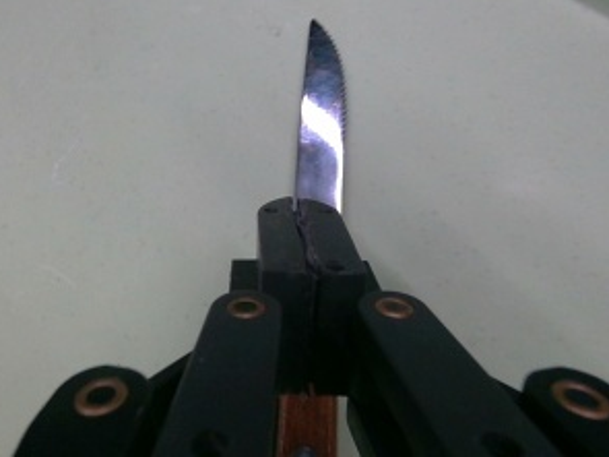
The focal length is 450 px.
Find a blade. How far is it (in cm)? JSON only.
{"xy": [323, 100], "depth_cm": 15.6}
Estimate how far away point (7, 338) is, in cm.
13.7
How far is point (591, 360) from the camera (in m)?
0.11
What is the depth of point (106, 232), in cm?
14.7
